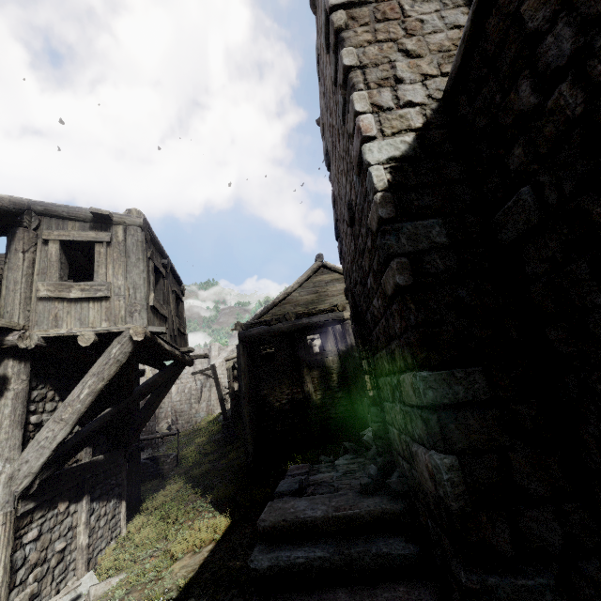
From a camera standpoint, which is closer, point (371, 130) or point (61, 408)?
point (371, 130)

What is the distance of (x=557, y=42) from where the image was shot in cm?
221

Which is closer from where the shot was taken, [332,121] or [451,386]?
[451,386]

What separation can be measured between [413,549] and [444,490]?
189cm

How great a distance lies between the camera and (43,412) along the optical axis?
626cm

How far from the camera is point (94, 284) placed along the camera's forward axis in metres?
6.36

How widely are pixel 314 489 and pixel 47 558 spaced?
5357 mm

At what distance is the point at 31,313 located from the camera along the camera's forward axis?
6039 millimetres

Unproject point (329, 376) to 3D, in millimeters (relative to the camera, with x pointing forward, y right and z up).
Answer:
(14195, 1353, -3571)

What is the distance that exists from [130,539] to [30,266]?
8.07 m

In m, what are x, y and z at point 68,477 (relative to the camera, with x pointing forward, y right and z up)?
(6.62, -5.12, -3.90)

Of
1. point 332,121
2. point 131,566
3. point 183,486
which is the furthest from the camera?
point 183,486

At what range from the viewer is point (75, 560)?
6.68m

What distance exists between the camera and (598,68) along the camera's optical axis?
1953 millimetres

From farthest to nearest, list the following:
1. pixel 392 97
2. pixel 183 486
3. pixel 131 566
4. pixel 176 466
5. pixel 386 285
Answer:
1. pixel 176 466
2. pixel 183 486
3. pixel 131 566
4. pixel 392 97
5. pixel 386 285

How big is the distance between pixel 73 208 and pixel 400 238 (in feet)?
23.8

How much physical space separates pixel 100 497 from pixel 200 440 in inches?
530

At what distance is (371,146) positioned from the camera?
3811 mm

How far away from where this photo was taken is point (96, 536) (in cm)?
756

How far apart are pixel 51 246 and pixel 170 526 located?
8035 mm

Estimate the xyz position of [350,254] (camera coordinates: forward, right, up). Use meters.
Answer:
(7.07, 1.18, 1.07)

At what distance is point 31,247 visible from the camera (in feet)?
20.8

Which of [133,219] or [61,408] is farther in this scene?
[133,219]
